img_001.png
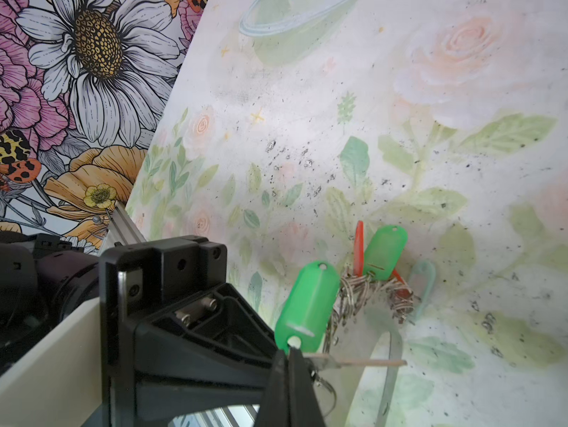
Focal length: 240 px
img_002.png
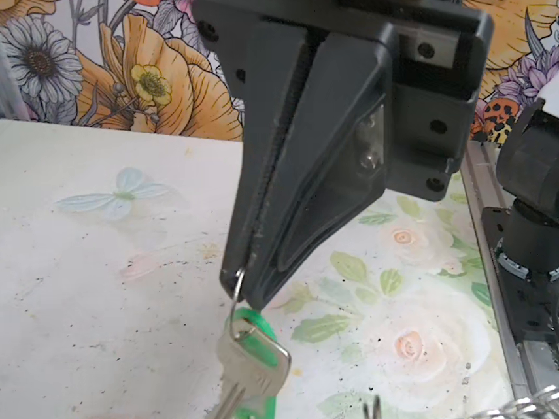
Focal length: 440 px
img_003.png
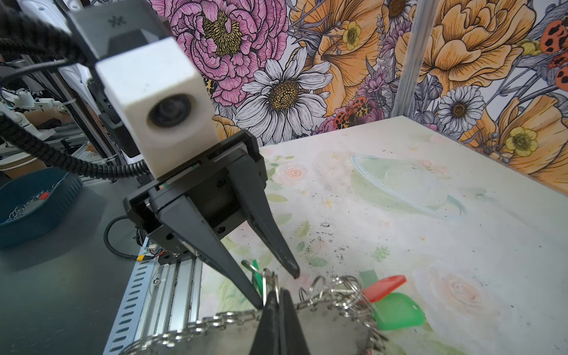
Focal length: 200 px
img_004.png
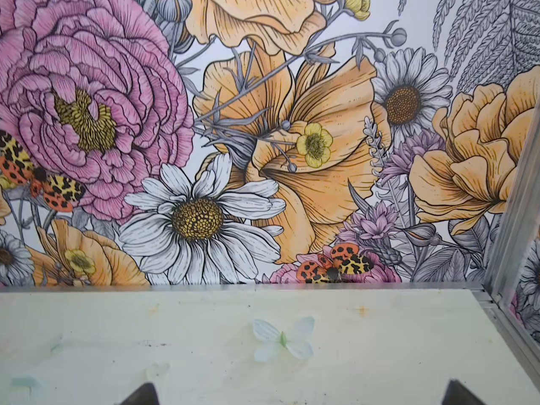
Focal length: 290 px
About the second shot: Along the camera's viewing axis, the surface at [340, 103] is 13.3 cm out.
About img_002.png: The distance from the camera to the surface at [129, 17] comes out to 73.4 cm.
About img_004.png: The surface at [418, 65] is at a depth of 41.0 cm.
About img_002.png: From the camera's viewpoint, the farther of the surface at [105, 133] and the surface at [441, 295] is the surface at [105, 133].
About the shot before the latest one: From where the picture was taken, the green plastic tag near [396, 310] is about 27.7 cm away.
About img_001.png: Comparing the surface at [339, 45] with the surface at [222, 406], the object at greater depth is the surface at [339, 45].
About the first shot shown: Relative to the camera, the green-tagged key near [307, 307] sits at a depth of 11.3 cm.
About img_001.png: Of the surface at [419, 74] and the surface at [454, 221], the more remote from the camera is the surface at [419, 74].
